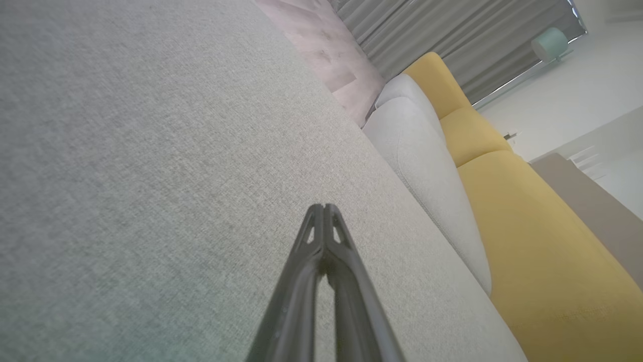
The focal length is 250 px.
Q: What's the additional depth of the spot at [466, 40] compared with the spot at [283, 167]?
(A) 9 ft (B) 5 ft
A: A
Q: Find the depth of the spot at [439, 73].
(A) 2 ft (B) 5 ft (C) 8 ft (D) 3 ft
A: C
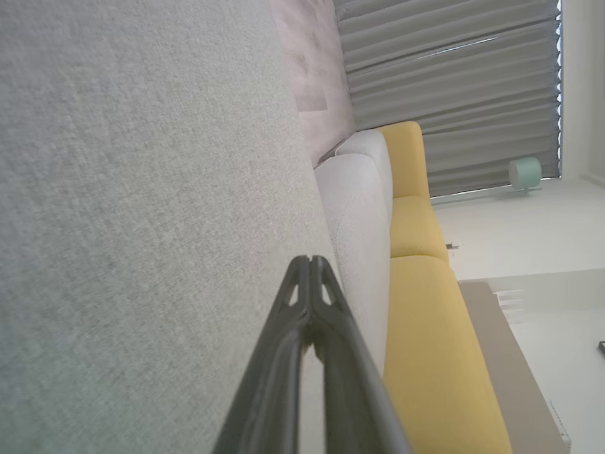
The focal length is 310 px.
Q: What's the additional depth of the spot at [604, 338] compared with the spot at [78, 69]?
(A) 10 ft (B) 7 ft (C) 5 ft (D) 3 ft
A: C
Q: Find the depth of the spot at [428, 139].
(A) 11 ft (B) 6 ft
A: A
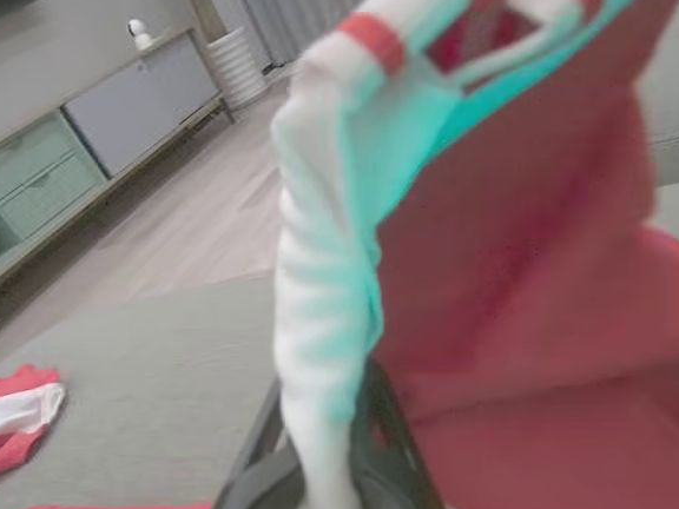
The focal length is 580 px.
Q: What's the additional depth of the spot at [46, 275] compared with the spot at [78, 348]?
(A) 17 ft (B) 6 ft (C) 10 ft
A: B
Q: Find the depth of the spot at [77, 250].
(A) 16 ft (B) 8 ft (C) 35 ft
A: B
